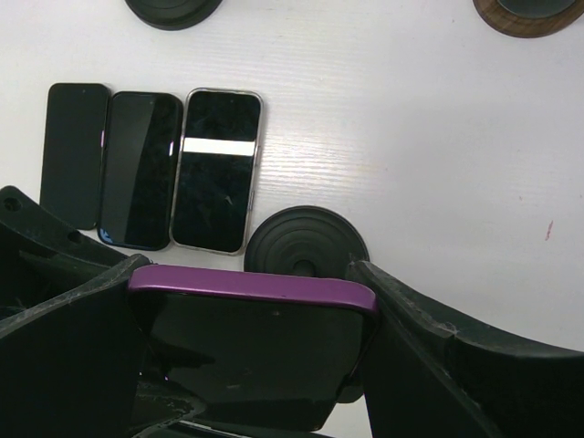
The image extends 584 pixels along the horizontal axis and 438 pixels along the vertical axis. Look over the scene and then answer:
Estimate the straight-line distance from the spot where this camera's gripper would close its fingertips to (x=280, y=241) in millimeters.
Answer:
210

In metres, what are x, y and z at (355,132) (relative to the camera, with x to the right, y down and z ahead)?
(0.056, -0.077, 0.357)

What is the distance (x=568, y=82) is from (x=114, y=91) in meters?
0.406

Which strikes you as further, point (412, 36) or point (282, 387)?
point (412, 36)

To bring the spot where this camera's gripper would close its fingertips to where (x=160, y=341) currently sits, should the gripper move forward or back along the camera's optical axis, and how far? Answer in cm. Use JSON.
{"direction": "back", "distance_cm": 3.1}

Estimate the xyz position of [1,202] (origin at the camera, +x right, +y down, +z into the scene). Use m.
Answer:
(-0.133, -0.008, 0.168)

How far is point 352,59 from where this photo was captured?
1.170 feet

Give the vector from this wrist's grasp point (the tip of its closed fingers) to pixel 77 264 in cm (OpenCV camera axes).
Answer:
(-8.3, 0.3, 2.3)

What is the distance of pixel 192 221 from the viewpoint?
367mm

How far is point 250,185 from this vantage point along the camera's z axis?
35.9 cm

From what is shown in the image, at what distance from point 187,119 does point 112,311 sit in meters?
0.297

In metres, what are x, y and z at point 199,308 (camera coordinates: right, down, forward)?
(-0.025, 0.024, 0.105)

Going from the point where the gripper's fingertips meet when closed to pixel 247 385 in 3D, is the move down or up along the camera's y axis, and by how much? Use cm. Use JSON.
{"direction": "down", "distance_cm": 4.0}

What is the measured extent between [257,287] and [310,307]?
0.015 m

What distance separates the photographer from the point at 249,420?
0.156 metres

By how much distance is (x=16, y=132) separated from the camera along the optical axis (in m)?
0.393

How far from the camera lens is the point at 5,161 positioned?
1.295ft

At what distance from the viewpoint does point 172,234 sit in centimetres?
37.1

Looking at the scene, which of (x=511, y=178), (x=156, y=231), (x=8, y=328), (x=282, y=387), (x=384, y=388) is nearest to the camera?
(x=8, y=328)

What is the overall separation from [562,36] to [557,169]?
0.358 ft

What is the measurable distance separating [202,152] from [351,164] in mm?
138

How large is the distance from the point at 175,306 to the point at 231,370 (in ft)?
0.125

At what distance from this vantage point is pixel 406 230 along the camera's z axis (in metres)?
0.354

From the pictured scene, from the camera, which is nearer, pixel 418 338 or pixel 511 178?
pixel 418 338

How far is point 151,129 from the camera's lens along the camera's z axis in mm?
368

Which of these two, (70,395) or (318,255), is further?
(318,255)

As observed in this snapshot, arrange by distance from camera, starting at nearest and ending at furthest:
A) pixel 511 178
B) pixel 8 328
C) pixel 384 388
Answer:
pixel 8 328, pixel 384 388, pixel 511 178
